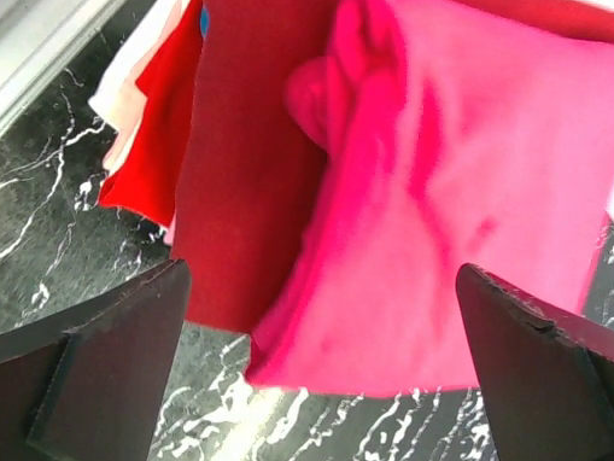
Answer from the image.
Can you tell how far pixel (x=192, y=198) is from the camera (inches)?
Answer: 8.0 inches, roughly.
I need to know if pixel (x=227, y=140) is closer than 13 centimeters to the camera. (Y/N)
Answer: N
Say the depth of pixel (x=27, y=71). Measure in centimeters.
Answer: The depth is 27.6 centimeters.
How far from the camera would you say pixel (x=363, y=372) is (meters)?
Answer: Somewhere near 0.231 meters.
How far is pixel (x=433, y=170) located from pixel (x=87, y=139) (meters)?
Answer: They're about 0.226 meters apart.
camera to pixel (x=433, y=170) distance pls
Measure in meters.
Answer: It's about 0.171 meters away.
